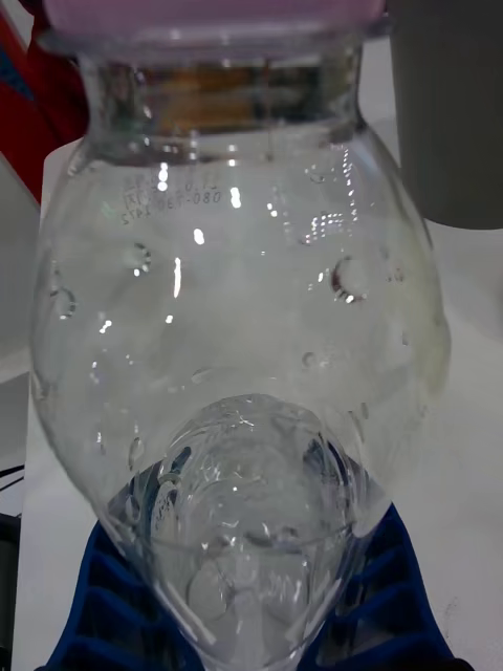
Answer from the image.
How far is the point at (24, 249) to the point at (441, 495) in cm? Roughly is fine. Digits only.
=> 105
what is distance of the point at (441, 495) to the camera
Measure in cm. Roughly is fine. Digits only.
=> 25
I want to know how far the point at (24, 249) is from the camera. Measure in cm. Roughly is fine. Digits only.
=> 100
